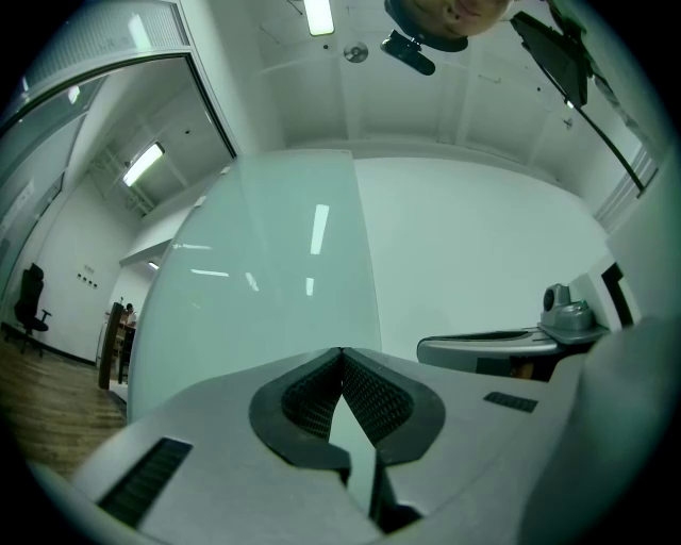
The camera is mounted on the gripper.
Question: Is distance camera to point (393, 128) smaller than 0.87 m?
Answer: no

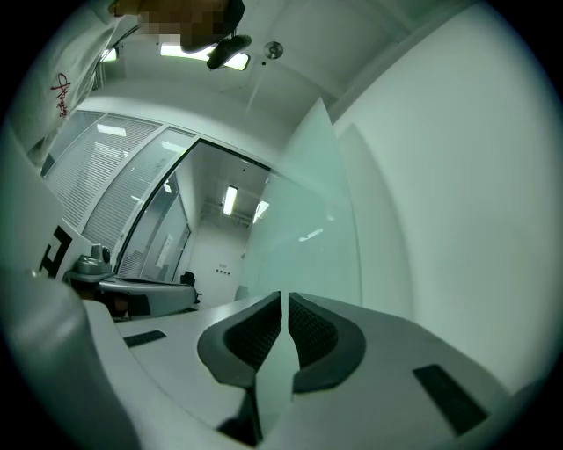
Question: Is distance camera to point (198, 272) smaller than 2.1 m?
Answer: no

